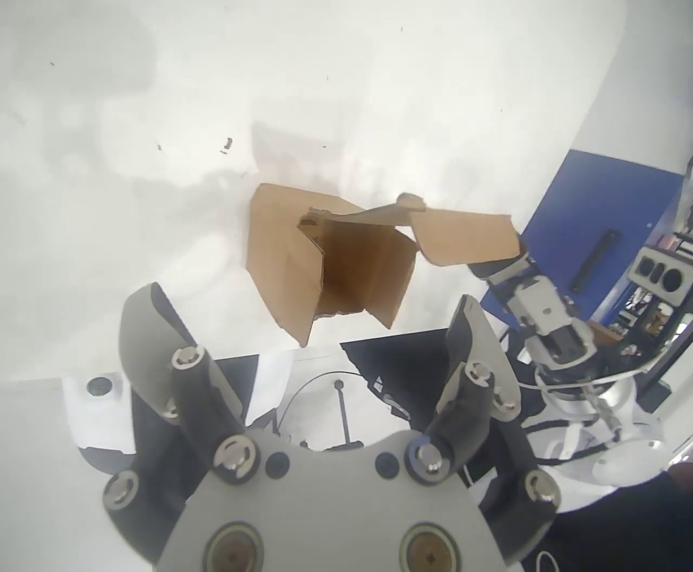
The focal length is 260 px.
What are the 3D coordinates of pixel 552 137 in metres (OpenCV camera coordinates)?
(0.329, -0.226, 0.371)

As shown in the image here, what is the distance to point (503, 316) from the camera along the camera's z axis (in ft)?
2.03

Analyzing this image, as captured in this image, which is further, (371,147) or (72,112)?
(371,147)

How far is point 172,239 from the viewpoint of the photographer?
196mm

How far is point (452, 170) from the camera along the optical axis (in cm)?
30.7

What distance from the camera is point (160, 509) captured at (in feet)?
0.20

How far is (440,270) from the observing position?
1.313ft

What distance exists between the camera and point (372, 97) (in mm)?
217

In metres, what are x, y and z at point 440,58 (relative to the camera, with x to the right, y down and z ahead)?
(0.096, -0.210, 0.227)

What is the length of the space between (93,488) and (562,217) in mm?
1973

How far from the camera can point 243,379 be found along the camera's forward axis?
0.77 m

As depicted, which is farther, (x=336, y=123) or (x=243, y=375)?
(x=243, y=375)

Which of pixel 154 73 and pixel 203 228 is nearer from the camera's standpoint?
pixel 154 73

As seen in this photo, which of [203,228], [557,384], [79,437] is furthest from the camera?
[79,437]

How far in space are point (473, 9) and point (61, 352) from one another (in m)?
0.47

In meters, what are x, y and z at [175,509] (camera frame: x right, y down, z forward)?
(-0.042, 0.058, 0.063)

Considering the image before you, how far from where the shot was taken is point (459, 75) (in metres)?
0.24

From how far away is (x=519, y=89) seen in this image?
291 millimetres

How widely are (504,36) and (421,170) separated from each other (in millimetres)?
161

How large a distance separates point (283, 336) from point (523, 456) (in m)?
0.27

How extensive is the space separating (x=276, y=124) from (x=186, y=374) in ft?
0.63

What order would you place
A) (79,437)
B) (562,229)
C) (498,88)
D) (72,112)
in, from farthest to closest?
(79,437), (562,229), (498,88), (72,112)

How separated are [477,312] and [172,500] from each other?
0.395ft
